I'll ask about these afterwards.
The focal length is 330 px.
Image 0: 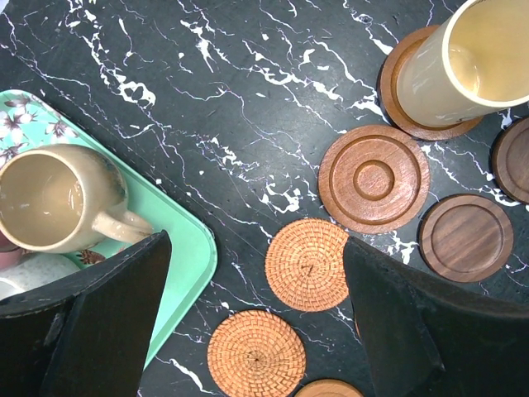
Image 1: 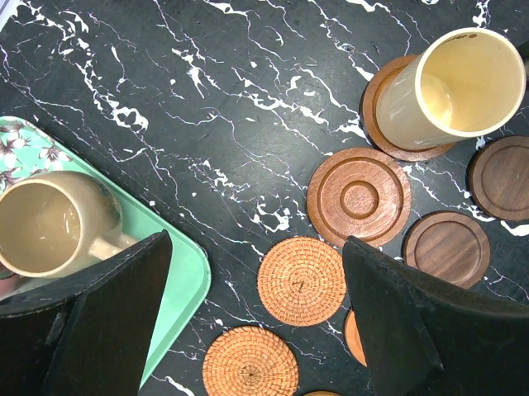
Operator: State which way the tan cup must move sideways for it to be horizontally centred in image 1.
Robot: left
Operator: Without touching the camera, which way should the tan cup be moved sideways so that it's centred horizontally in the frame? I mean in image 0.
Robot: right
